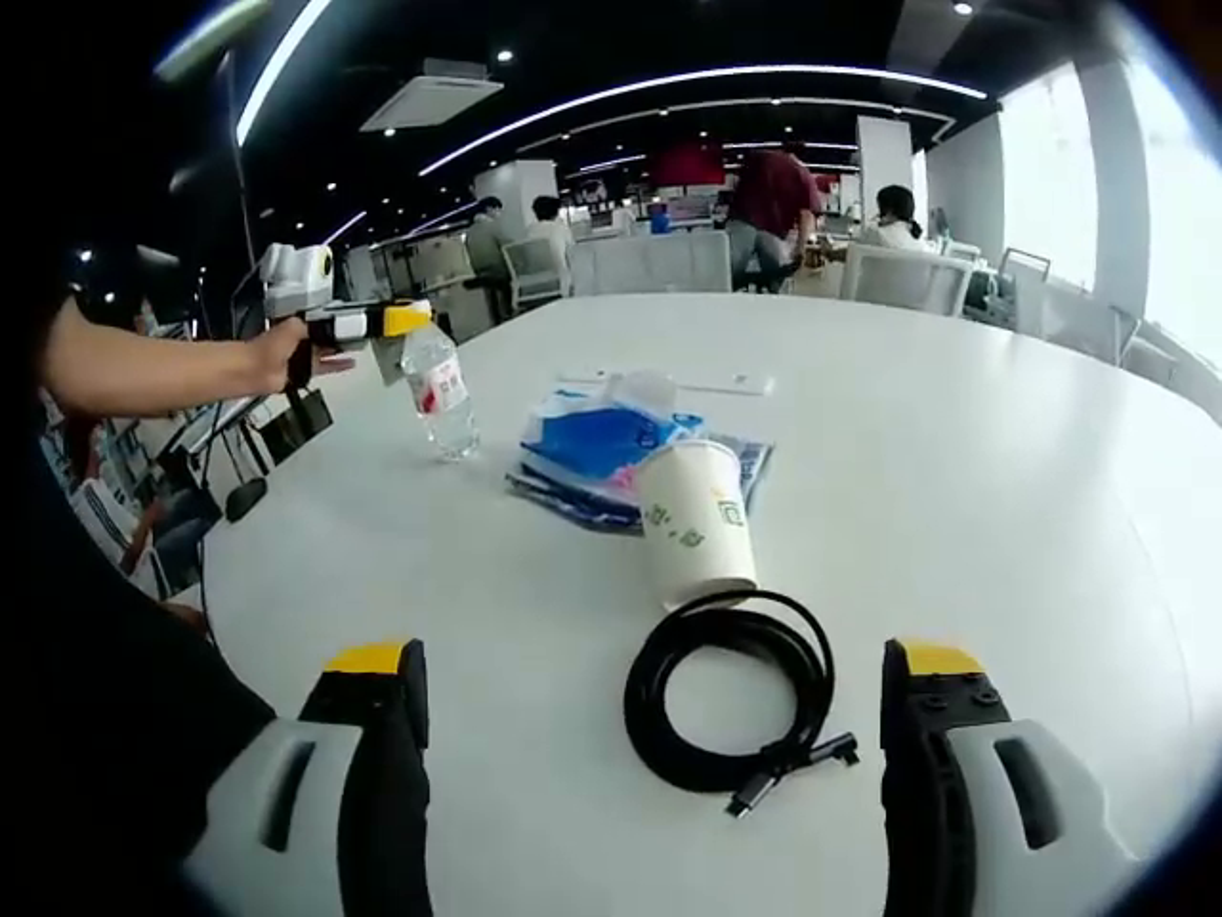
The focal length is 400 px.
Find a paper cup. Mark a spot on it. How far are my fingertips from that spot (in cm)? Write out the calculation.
Where the fingertips would meet: pixel (674, 629), depth: about 12.8 cm
Paper cup: pixel (690, 486), depth: about 21.9 cm
Forward = object depth - fingertip depth = 21.9 - 12.8 = 9.1 cm
Right of the fingertips: about 1.5 cm
Down from the fingertips: about -4.4 cm
Straight-line distance = sqrt(forward^2 + right^2 + down^2) = sqrt(9.1^2 + 1.5^2 + (-4.4)^2) = 10.2 cm
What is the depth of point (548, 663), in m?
0.212
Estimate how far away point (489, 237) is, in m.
2.954
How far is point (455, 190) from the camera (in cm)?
426.0
